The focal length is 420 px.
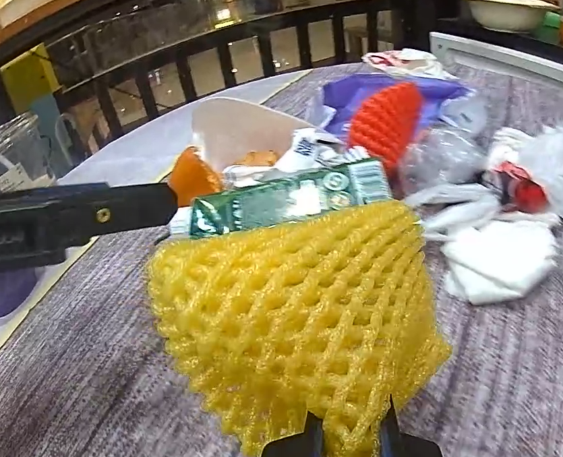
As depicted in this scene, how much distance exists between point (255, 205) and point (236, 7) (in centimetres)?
131.5

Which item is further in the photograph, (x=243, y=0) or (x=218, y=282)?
(x=243, y=0)

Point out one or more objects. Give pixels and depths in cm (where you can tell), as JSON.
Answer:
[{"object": "yellow foam fruit net", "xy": [297, 315]}, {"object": "dark railing", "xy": [216, 39], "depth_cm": 131.7}]

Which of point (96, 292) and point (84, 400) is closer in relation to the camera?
point (84, 400)

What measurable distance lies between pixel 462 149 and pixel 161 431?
0.255 m

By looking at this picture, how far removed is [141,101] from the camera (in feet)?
4.383

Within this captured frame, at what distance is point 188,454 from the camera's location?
174 mm

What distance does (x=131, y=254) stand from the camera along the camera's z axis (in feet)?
1.091

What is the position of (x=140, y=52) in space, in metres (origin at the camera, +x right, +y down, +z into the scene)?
(-0.496, -0.614, 1.284)

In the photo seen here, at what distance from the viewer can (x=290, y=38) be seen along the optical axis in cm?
139.3

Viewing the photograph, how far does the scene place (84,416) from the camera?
207 mm

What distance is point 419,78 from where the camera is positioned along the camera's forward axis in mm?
380

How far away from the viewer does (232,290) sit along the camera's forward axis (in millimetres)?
101

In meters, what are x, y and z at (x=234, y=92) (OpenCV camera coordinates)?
(-0.085, -0.233, 0.679)

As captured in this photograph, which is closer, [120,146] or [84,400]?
[84,400]

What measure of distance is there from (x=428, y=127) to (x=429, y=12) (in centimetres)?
129.5

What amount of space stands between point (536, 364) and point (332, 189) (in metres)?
0.144

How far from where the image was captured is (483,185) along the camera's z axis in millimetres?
239
